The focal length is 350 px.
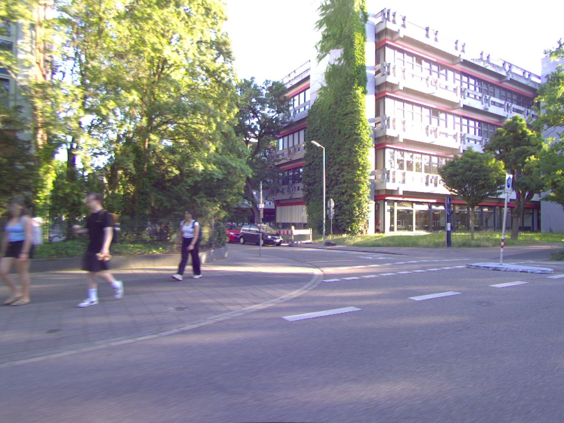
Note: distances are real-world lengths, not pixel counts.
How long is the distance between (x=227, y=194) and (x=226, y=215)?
1352 mm

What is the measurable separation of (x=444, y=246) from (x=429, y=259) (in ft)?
21.7

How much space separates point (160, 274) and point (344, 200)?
20.1 metres

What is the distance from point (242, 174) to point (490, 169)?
15.5 metres

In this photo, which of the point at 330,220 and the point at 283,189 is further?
the point at 283,189

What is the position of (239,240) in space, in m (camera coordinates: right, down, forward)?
(-3.12, 2.03, 25.17)

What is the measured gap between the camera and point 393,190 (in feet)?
95.4

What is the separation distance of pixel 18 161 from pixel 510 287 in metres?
12.8

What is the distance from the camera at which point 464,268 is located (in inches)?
441

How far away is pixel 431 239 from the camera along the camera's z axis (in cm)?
2181

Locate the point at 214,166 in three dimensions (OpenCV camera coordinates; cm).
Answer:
(-234, -149, 1196)

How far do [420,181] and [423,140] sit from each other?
3493mm

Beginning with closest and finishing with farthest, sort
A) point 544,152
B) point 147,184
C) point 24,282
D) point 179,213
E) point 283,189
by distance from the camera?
point 24,282
point 179,213
point 147,184
point 544,152
point 283,189

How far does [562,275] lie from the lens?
993 cm

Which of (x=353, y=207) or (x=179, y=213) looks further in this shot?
(x=353, y=207)

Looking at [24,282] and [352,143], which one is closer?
[24,282]

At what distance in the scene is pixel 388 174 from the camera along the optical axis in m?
28.1

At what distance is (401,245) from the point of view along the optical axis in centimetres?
2133

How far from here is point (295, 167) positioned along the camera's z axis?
128 feet

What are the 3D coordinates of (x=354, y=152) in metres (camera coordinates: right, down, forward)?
(5.59, -4.33, 26.80)

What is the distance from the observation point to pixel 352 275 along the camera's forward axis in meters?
10.1

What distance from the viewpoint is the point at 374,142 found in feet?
97.3

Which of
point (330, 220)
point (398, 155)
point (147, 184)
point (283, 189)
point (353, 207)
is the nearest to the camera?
point (147, 184)
